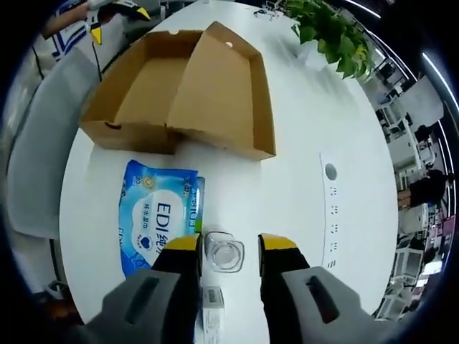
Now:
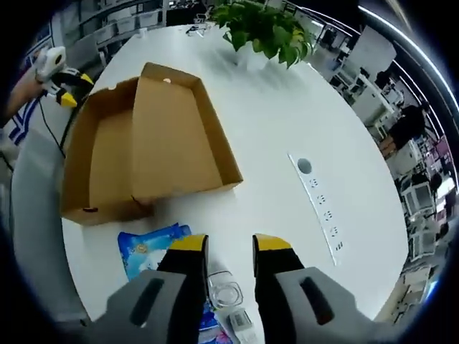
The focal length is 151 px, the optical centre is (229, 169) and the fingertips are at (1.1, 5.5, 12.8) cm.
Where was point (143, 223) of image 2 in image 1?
[160, 158]
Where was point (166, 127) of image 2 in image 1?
[218, 80]
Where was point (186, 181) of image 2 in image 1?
[221, 131]
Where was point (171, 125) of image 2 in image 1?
[223, 80]
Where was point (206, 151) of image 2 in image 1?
[248, 114]
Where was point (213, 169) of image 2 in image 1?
[249, 131]
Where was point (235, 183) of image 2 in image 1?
[266, 155]
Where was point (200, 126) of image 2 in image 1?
[248, 92]
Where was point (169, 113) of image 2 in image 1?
[224, 71]
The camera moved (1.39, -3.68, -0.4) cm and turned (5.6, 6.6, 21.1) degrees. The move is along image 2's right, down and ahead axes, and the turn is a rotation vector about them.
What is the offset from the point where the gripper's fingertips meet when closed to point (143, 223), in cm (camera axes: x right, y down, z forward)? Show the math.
In image 1: (160, 158)
Lens distortion: too large to triangulate
Depth by eye ≈ 21.7 cm
Right of the camera ≈ -14.8 cm
Down from the camera ≈ 9.3 cm
From the fingertips = (right, down, depth) − fingertips = (-14.8, 9.3, 21.7) − (1.1, 5.5, 12.8) = (-15.9, 3.8, 8.9) cm
Between the fingers? no
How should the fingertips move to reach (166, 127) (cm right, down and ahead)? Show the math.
In image 1: (218, 80)
Lens distortion: too large to triangulate
Depth by eye ≈ 24.1 cm
Right of the camera ≈ -11.2 cm
Down from the camera ≈ -7.4 cm
From the fingertips = (right, down, depth) − fingertips = (-11.2, -7.4, 24.1) − (1.1, 5.5, 12.8) = (-12.3, -12.9, 11.3) cm
Between the fingers? no
